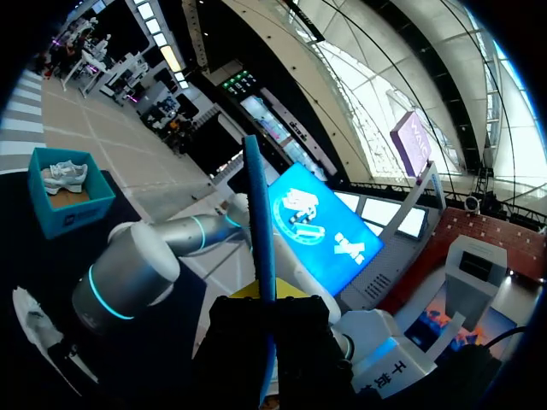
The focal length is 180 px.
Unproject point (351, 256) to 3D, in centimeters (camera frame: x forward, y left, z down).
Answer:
(128.5, -62.4, 37.1)

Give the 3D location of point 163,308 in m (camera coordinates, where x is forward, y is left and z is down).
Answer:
(0.552, 0.436, 0.402)

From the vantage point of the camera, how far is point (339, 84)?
4.744 metres

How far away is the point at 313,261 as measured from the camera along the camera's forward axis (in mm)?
1347

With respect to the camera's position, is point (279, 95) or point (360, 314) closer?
point (360, 314)

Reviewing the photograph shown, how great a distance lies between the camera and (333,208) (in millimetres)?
1406

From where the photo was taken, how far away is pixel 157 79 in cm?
446.9

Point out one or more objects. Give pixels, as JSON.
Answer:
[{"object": "insole", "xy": [261, 231]}]

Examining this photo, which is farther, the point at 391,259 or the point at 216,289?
the point at 391,259

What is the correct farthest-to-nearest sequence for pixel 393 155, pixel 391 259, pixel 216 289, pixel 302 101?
pixel 302 101, pixel 393 155, pixel 391 259, pixel 216 289

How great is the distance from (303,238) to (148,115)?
6996mm

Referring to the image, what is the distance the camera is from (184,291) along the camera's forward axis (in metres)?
0.755

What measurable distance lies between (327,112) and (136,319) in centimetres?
684.8

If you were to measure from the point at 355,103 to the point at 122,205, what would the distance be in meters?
6.294

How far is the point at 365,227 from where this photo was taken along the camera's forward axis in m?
1.303

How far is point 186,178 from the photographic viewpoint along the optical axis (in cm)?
528.7

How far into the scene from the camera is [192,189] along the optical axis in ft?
16.978

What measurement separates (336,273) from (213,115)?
7.200 metres
